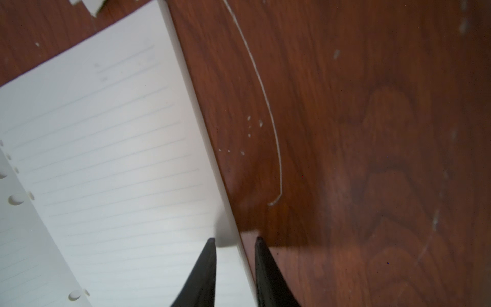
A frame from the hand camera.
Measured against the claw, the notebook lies left.
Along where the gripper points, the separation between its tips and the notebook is 0.9 inches.
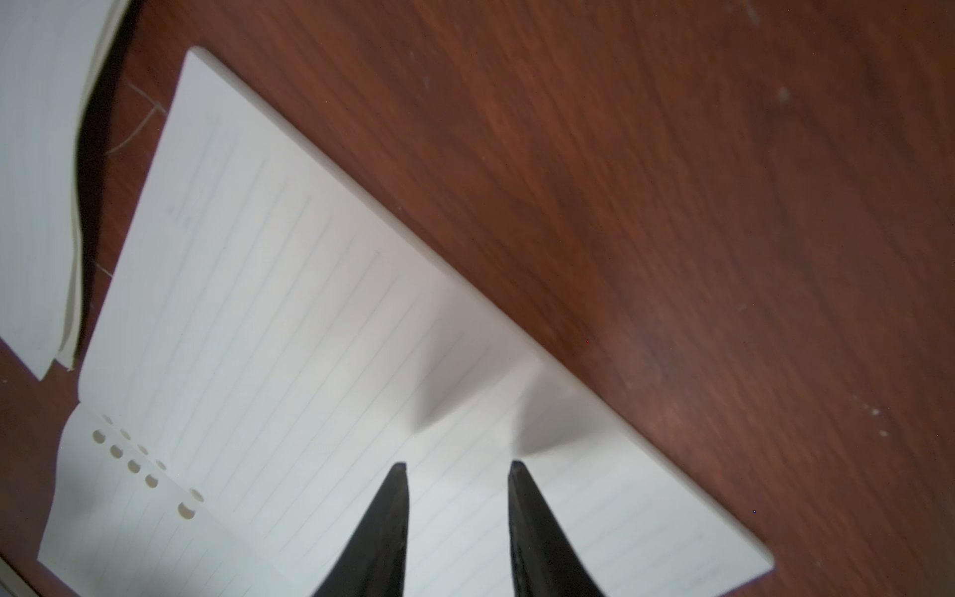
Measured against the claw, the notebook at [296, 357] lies left.
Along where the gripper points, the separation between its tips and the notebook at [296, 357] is 1.2 inches.
